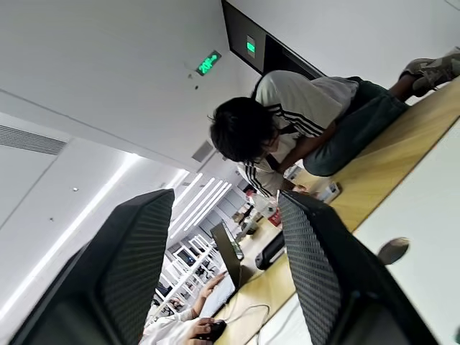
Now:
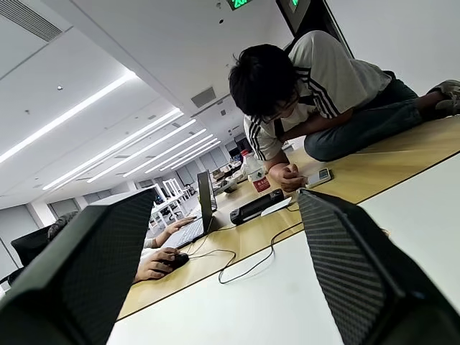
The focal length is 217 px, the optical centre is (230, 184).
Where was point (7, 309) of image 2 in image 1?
on the gripper
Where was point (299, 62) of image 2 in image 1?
[267, 101]
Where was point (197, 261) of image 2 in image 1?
[234, 327]
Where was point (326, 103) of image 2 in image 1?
[307, 125]
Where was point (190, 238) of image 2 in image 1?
[224, 299]
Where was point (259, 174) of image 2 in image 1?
[270, 209]
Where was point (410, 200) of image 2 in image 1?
[420, 196]
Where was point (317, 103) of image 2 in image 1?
[299, 129]
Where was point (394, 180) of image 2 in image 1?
[398, 177]
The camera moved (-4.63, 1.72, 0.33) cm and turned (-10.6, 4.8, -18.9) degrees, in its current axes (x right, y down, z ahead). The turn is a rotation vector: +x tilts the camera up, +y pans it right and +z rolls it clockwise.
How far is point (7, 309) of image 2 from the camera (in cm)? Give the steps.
Match in image 1: it moves with the camera, so can't triangulate
Depth by eye ≈ 4.2 cm
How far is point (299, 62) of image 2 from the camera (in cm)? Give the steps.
Match in image 1: (267, 101)
Lens distortion: small
With the camera's turn undone = (267, 101) rotated by (10.6, -4.8, 18.9) degrees = (285, 69)
Parallax in x = 285 - 299 = -14 px
Pixels from centre = 285 - 230 = 55 px
Depth = (focal length * move right - pixels from centre * move ahead) / parallax = (217 * (-4.63) - 55 * 0.33) / (-14) = (-1004.71 - 18.15) / (-14) = -1022.86 / (-14) = 73.1 cm
